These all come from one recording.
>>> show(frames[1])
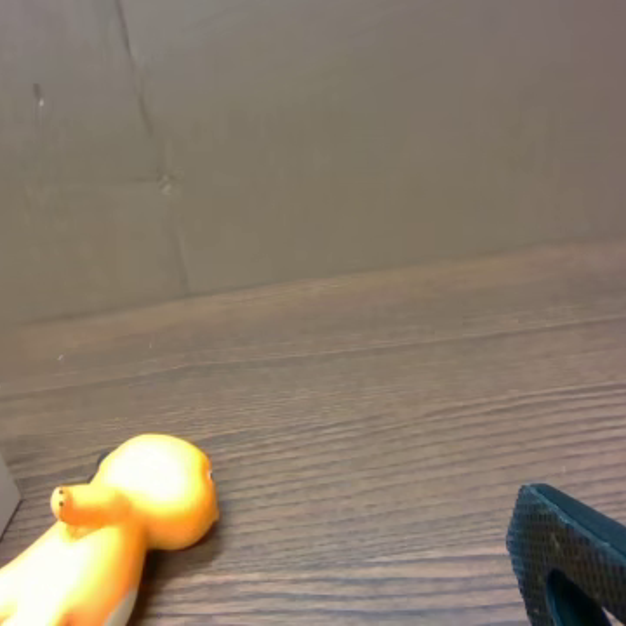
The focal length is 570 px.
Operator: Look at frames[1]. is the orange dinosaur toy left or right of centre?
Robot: left
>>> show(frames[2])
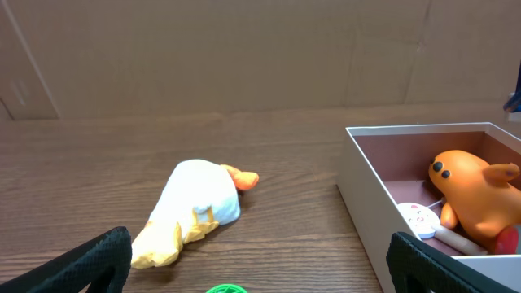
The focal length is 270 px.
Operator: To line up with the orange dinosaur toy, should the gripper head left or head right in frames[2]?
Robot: right
